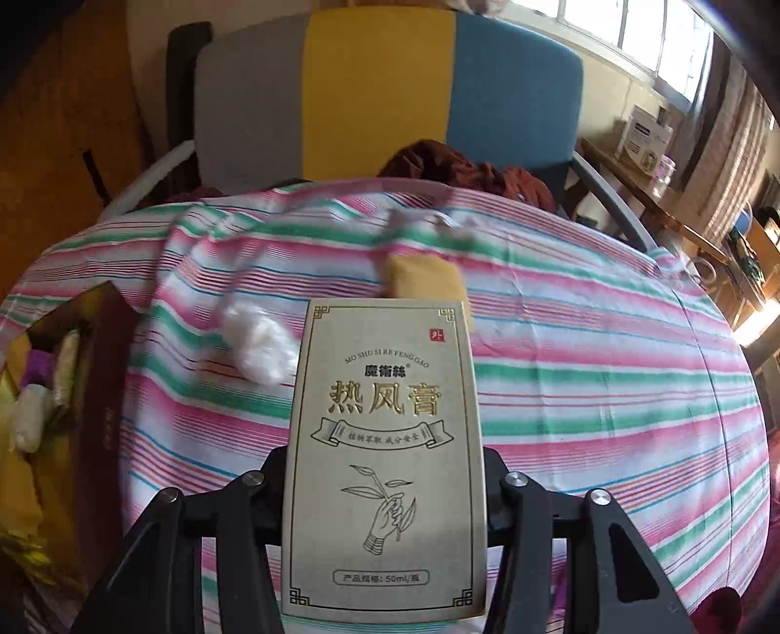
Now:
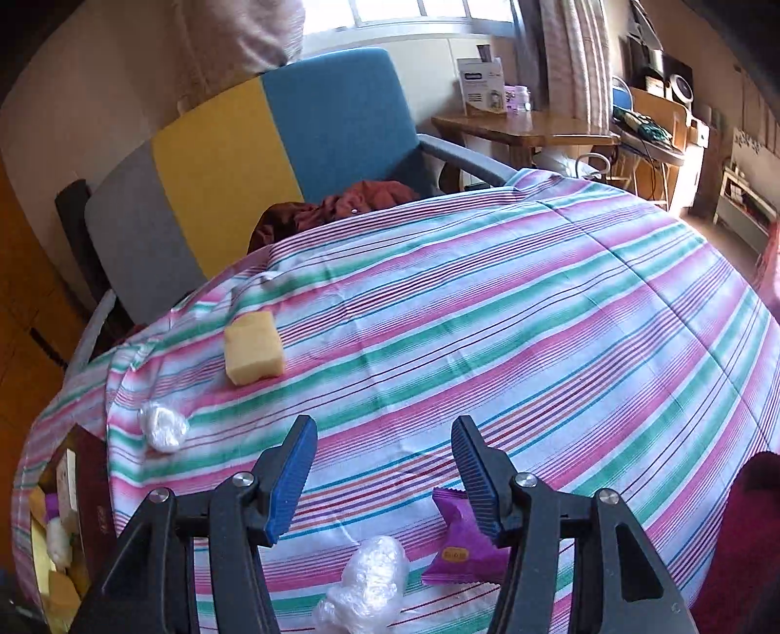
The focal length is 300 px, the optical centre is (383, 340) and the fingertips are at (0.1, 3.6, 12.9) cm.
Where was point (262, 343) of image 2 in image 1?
[449, 302]
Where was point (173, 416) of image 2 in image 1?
[281, 336]
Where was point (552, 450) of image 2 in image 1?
[639, 522]
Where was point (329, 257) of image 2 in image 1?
[512, 237]
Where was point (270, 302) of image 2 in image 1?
[439, 250]
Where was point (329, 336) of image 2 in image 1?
[503, 327]
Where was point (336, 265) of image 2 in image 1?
[516, 250]
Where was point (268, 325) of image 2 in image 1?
[458, 284]
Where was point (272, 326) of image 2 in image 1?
[462, 288]
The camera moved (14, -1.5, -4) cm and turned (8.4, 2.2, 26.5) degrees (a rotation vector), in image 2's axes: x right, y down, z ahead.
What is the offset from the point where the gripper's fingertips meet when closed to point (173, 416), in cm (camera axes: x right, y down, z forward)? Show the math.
In image 1: (281, 336)
Lens distortion: too large to triangulate
Depth by eye: about 22.8 cm
Right of the camera: about -20.0 cm
Down from the camera: about 7.2 cm
From the fingertips = (right, down, depth) - fingertips = (-20.0, 7.2, 22.8) - (0.1, 3.6, 12.9) = (-20.1, 3.6, 9.9) cm
Between the fingers? no
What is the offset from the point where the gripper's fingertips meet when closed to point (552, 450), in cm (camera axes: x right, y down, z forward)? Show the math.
In image 1: (639, 522)
Lens distortion: too large to triangulate
Depth by eye: about 17.6 cm
Right of the camera: about 11.8 cm
Down from the camera: about 7.7 cm
From the fingertips = (right, down, depth) - fingertips = (11.8, 7.7, 17.6) - (0.1, 3.6, 12.9) = (11.7, 4.1, 4.7) cm
Between the fingers? no
